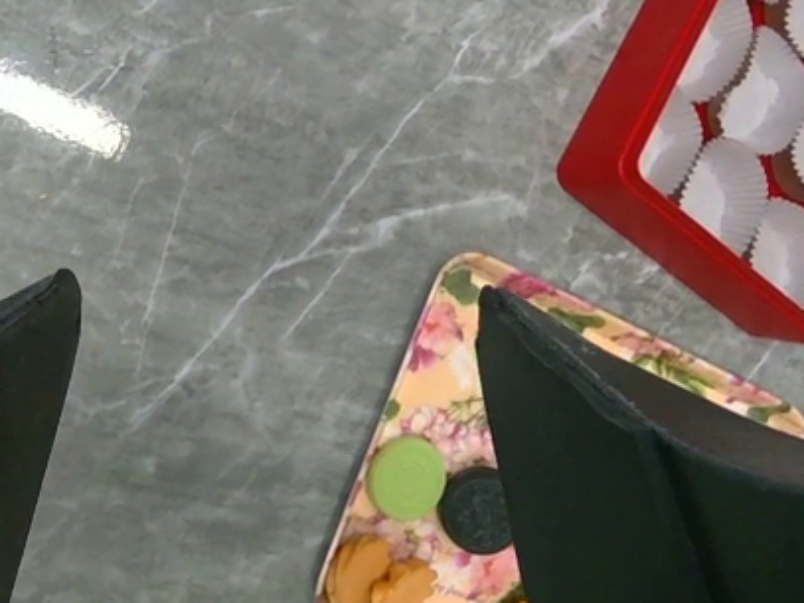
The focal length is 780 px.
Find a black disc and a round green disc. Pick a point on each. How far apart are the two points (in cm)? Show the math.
Black disc: at (471, 509), depth ≈ 41.2 cm
Round green disc: at (409, 467), depth ≈ 41.2 cm
Gap in the image plane ≈ 4.0 cm
Depth gap = 41.2 - 41.2 = 0.0 cm
Total distance = sqrt(gap in the image plane^2 + depth gap^2) = sqrt(4.0^2 + 0.0^2) = 4.0 cm
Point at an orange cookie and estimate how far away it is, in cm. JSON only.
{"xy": [360, 562], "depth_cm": 38.9}
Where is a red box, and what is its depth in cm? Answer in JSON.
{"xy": [597, 171], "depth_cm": 42.8}
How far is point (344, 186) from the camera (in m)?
0.42
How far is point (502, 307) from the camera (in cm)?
13.3
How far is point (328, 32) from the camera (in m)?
0.41
